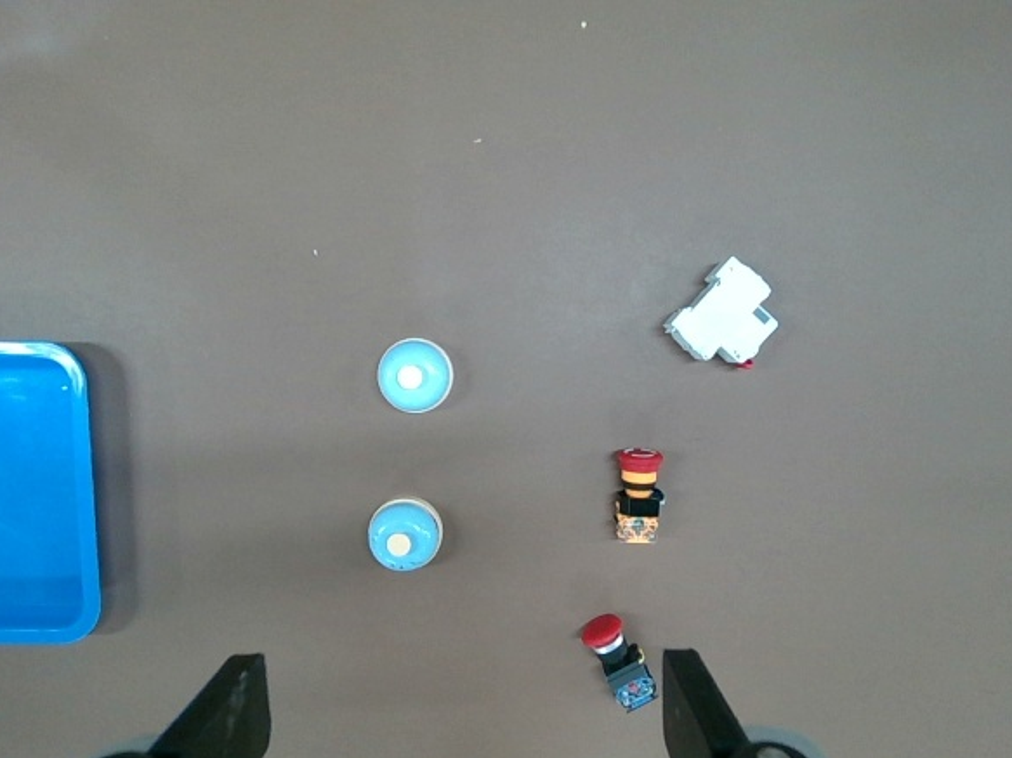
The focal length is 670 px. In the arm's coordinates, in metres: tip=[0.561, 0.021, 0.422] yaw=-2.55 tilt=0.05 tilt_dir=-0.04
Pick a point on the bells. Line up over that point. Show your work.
Bells: pixel (401, 536)
Where the gripper would land: (512, 444)
Error right in the image ≈ -0.091 m
Error up in the image ≈ -0.070 m
Image right, in the arm's axes = (cos(yaw), sin(yaw)) = (cos(-2.55), sin(-2.55)) = (-0.830, -0.558)
Image up, in the arm's axes = (-sin(yaw), cos(yaw)) = (0.558, -0.830)
Move = error right × image right + error up × image up = -0.091 × (-0.830, -0.558) + (-0.070) × (0.558, -0.830) = (0.036, 0.109) m
Goal = tip + move = (0.561, 0.021) + (0.036, 0.109) = (0.597, 0.130) m
Distance to move = √(0.036² + 0.109²) = 0.115 m
Already lined up (within 0.02 m)? 0.115 ≥ 0.02, so no
